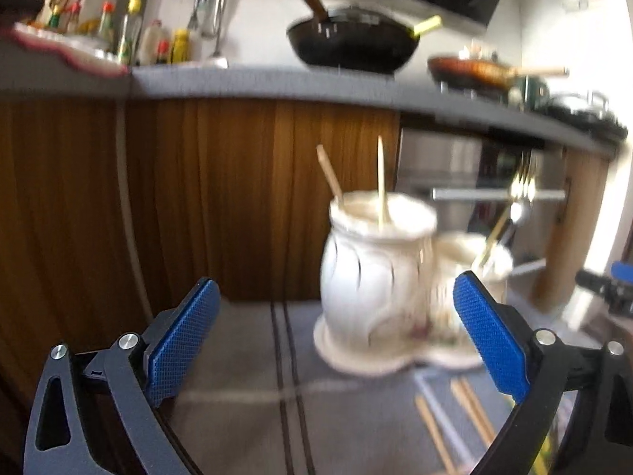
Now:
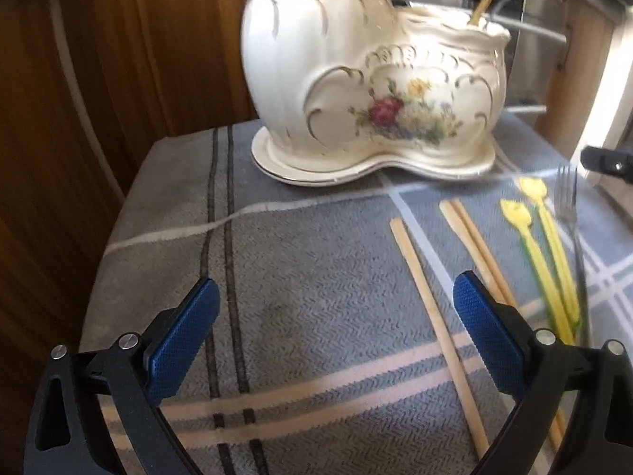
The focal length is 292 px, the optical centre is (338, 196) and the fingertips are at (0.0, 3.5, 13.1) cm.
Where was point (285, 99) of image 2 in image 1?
[356, 325]
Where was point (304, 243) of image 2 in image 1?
[356, 414]
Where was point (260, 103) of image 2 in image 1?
[333, 320]
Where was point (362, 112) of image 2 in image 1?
[405, 333]
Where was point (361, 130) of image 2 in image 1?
[402, 341]
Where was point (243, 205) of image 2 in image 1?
[306, 380]
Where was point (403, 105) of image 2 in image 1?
[433, 326]
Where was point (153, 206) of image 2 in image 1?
[226, 369]
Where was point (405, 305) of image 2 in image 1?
[426, 452]
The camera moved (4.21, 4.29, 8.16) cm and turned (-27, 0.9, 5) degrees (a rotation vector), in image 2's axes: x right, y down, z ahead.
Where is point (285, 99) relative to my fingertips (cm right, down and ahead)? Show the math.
Same point in image 1: (356, 325)
Lens distortion: too large to triangulate
Depth by eye ≈ 14.7 cm
Right of the camera ≈ -2.8 cm
Down from the camera ≈ -5.2 cm
From the fingertips = (right, down, depth) - fingertips = (-2.8, -5.2, 14.7) - (0.0, 3.5, 13.1) = (-2.8, -8.7, 1.6) cm
Is that point where the fingertips would close? no
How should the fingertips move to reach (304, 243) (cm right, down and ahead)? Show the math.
Same point in image 1: (356, 414)
Lens distortion: too large to triangulate
Depth by eye ≈ 17.0 cm
Right of the camera = (x - centre x) × depth / focal length = (304 - 338) × 17.0 / 292 = -2.0 cm
Down from the camera = (y - centre y) × depth / focal length = (243 - 196) × 17.0 / 292 = 2.7 cm
From the fingertips = (right, down, depth) - fingertips = (-2.0, 2.7, 17.0) - (0.0, 3.5, 13.1) = (-2.0, -0.8, 3.9) cm
Is that point where the fingertips would close? no
